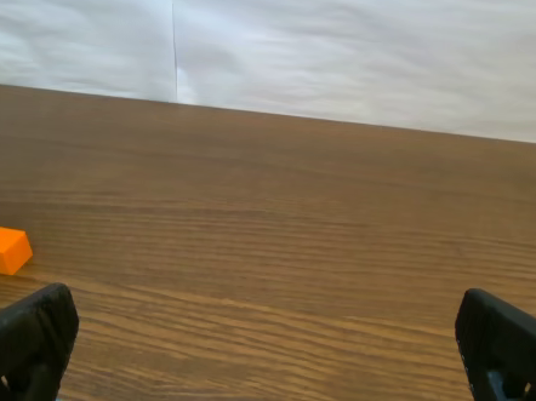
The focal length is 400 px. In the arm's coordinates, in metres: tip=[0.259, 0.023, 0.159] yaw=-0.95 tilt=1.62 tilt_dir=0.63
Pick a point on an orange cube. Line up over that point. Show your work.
Orange cube: at (3, 252)
Going straight down, the gripper lands: below the picture
Gap right in the picture ≈ -0.211 m
Gap up in the picture ≈ 0.152 m
Picture right, in the arm's axes = (cos(yaw), sin(yaw)) = (cos(-0.95), sin(-0.95)) = (0.582, -0.813)
Picture up, in the arm's axes = (-sin(yaw), cos(yaw)) = (0.813, 0.582)
Move = gap right × picture right + gap up × picture up = -0.211 × (0.582, -0.813) + 0.152 × (0.813, 0.582) = (0.001, 0.260) m
Goal = tip + move = (0.259, 0.023) + (0.001, 0.260) = (0.260, 0.283) m
Distance to move = √(0.001² + 0.260²) = 0.260 m
Lined up before moving (within 0.02 m)? 0.260 ≥ 0.02, so no
